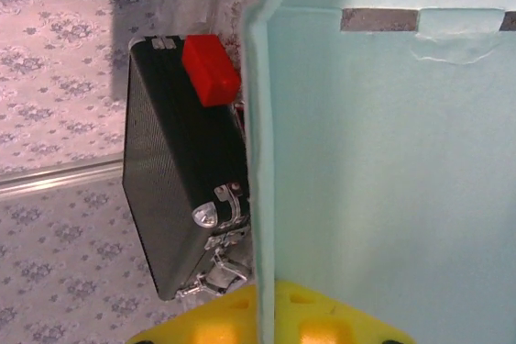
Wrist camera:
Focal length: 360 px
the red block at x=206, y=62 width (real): 4 cm
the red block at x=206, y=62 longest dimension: 7 cm
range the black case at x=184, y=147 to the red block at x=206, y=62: 7 cm
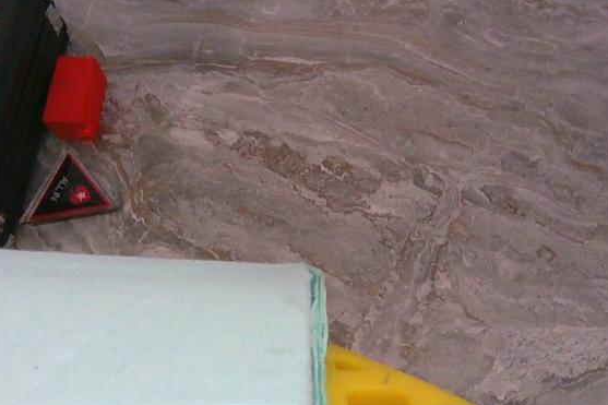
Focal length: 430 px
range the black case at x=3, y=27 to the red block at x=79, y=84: 6 cm
